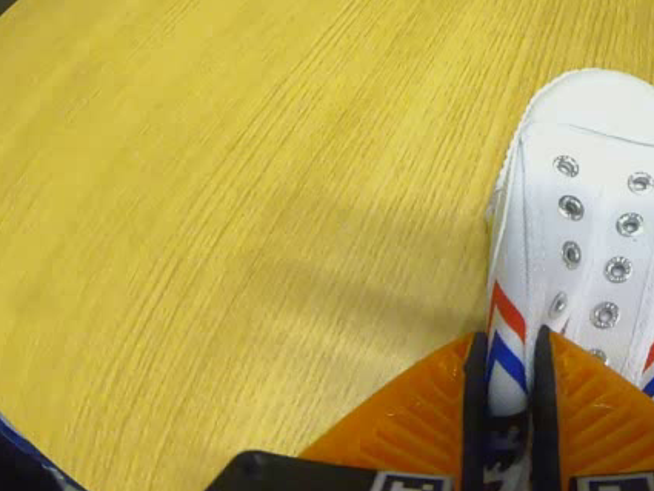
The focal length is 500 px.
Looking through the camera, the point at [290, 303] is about 7.9 in away.
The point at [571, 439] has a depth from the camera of 3.7 in.
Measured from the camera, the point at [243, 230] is 8.7 in away.
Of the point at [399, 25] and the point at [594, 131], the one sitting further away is the point at [399, 25].
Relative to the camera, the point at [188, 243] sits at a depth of 8.9 in.
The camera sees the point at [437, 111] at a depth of 8.3 in.
